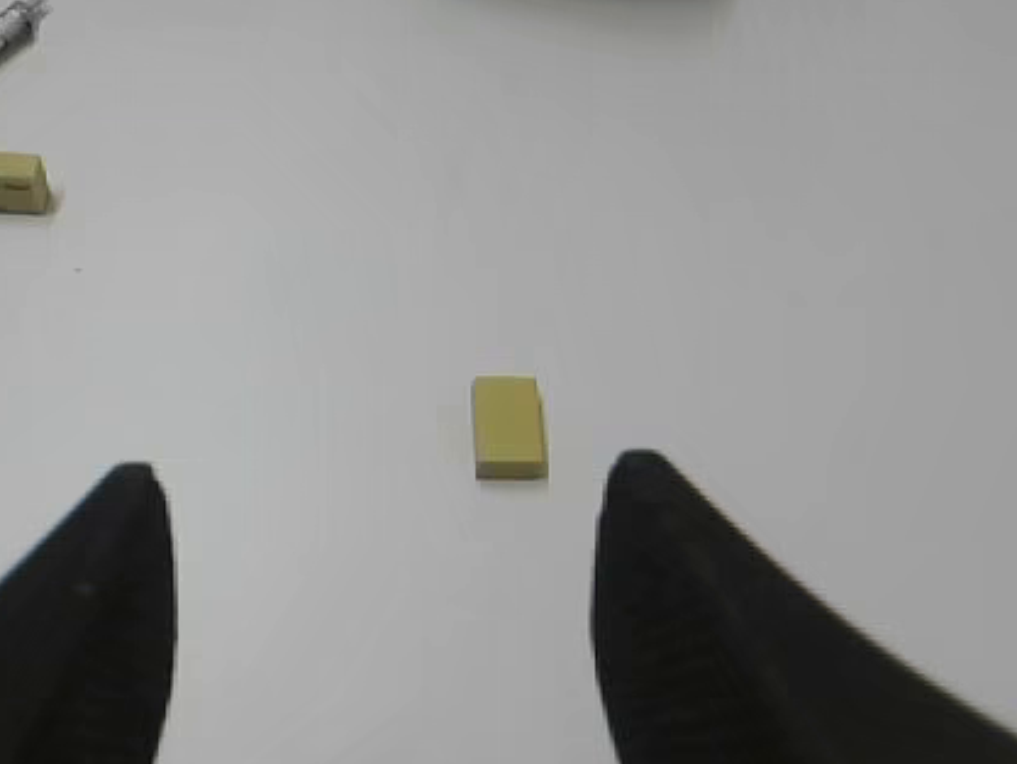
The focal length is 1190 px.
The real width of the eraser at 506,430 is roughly 0.9 in.
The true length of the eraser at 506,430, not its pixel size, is 1.3 in.
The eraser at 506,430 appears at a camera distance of 14.9 in.
